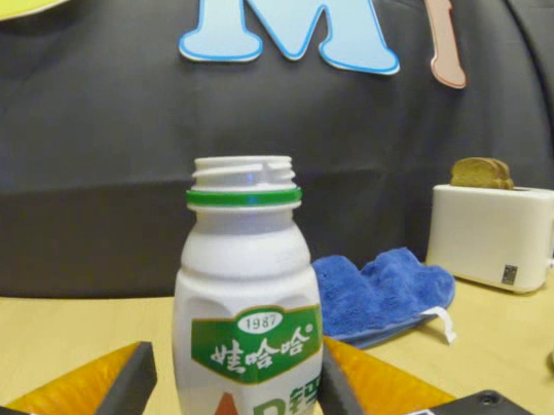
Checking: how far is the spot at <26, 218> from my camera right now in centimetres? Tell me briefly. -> The depth is 15.5 centimetres.
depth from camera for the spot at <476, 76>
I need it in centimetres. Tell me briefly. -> Maybe 28.8 centimetres.
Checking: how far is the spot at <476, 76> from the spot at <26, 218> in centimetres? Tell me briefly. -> About 43.3 centimetres apart.
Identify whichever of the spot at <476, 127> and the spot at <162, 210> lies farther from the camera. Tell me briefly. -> The spot at <476, 127>, by depth.
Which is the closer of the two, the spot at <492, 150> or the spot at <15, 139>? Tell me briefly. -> The spot at <15, 139> is nearer the lens.
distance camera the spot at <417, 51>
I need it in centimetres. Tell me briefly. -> It's 24.8 centimetres away.
